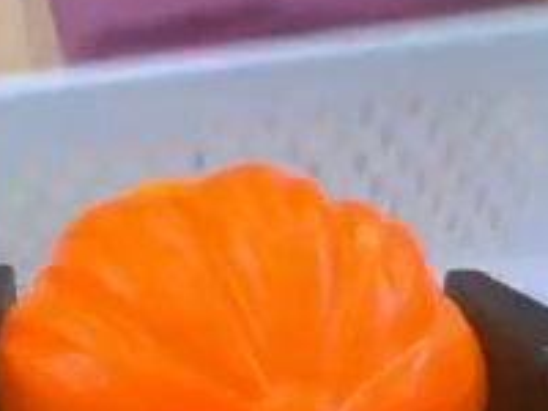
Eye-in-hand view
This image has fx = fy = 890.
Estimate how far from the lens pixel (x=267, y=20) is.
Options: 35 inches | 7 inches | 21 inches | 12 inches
12 inches
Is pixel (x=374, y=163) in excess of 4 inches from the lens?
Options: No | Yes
Yes
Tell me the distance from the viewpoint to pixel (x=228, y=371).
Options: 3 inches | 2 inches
3 inches
